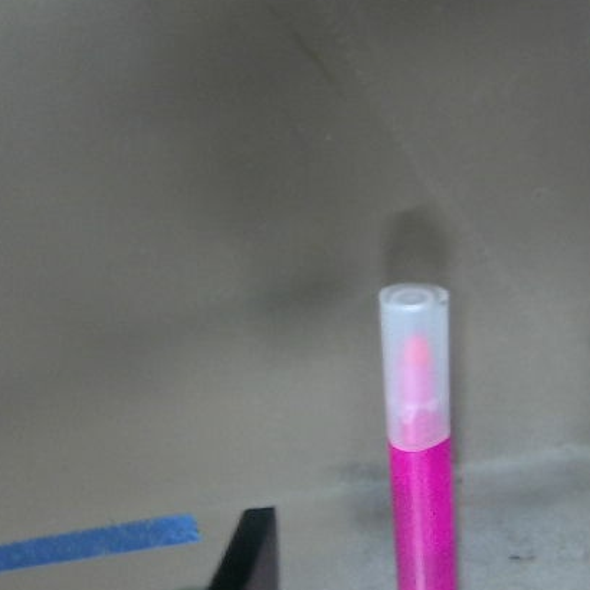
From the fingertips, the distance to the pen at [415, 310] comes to 5.5 centimetres.
